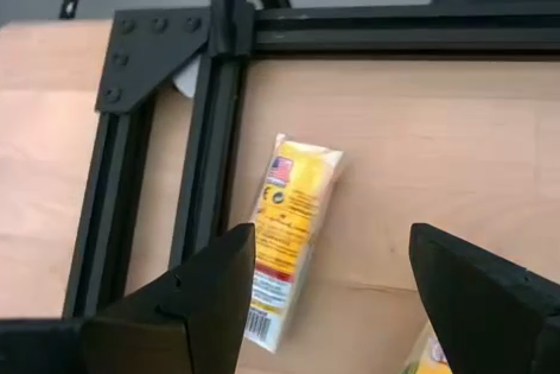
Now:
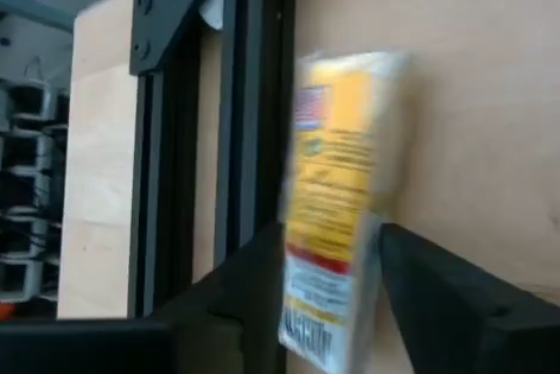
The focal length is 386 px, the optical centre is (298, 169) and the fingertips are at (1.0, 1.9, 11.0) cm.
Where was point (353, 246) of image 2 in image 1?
[295, 264]
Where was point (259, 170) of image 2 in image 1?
[214, 205]
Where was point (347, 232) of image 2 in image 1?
[293, 255]
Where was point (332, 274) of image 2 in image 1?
[278, 281]
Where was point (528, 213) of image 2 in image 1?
[379, 245]
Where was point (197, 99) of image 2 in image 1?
[147, 142]
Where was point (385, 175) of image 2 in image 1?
[318, 222]
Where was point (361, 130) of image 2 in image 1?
[311, 193]
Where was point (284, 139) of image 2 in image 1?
[230, 184]
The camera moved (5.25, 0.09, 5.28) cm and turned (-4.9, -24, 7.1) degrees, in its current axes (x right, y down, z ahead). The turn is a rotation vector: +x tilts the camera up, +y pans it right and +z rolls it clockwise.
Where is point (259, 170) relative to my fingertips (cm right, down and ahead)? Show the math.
In image 1: (214, 205)
Lens distortion: small
Corrected for the turn = (214, 205) rotated by (4.9, 24, -7.1) degrees = (381, 171)
Disparity in x = 381 - 259 = 122 px
Pixels from centre = 381 - 298 = 83 px
Depth = (focal length · move right - pixels from centre · move ahead) / disparity = (386 · 5.25 - 83 · 5.28) / 122 = (2026.5 - 438.24) / 122 = 1588.26 / 122 = 13.0 cm
Right of the camera = (x - centre x) · depth / focal length = (259 - 298) · 13.0 / 386 = -1.3 cm
Down from the camera = (y - centre y) · depth / focal length = (170 - 169) · 13.0 / 386 = 0.0 cm
From the fingertips = (right, down, depth) - fingertips = (-1.3, 0.0, 13.0) - (1.0, 1.9, 11.0) = (-2.3, -1.9, 2.0) cm
Is that point where the fingertips would close? no
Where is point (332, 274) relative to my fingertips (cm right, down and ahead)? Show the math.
In image 1: (278, 281)
Lens distortion: small
Corrected for the turn = (278, 281) rotated by (4.9, 24, -7.1) degrees = (458, 244)
Disparity in x = 458 - 332 = 126 px
Pixels from centre = 458 - 298 = 160 px
Depth = (focal length · move right - pixels from centre · move ahead) / disparity = (386 · 5.25 - 160 · 5.28) / 126 = (2026.5 - 844.8) / 126 = 1181.7 / 126 = 9.4 cm
Right of the camera = (x - centre x) · depth / focal length = (332 - 298) · 9.4 / 386 = 0.8 cm
Down from the camera = (y - centre y) · depth / focal length = (274 - 169) · 9.4 / 386 = 2.6 cm
From the fingertips = (right, down, depth) - fingertips = (0.8, 2.6, 9.4) - (1.0, 1.9, 11.0) = (-0.2, 0.7, -1.6) cm
Is that point where the fingertips would close? yes
